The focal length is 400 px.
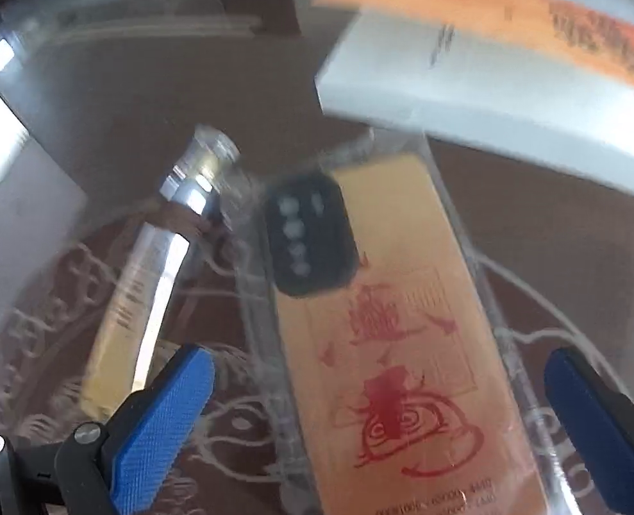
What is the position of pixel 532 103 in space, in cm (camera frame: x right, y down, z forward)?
(10.2, -7.4, 15.9)

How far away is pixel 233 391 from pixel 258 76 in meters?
0.184

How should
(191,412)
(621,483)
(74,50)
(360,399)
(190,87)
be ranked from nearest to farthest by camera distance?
(621,483) < (191,412) < (360,399) < (190,87) < (74,50)

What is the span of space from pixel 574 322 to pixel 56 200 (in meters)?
0.300

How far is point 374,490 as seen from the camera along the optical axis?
11.5cm

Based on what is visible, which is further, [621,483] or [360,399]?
[360,399]

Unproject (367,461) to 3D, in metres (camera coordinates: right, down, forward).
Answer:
(0.015, 0.069, 0.120)

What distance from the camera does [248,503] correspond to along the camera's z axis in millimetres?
131

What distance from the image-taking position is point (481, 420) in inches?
4.62

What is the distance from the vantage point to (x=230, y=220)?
0.559 ft

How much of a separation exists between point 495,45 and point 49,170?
0.306 meters

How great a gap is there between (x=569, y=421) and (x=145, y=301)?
16.7cm

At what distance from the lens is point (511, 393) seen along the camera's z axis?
0.120 meters

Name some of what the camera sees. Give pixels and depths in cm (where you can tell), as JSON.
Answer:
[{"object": "gold tube", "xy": [145, 283], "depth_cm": 16.6}, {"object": "orange sheet", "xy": [498, 13]}, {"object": "flat white box", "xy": [511, 97], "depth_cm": 16.3}, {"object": "clear plastic bag", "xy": [402, 360]}]

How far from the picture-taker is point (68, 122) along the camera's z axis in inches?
10.18

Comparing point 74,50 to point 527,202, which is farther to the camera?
point 74,50

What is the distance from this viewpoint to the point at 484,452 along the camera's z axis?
0.113m

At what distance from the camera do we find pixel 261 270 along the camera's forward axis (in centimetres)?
15.7
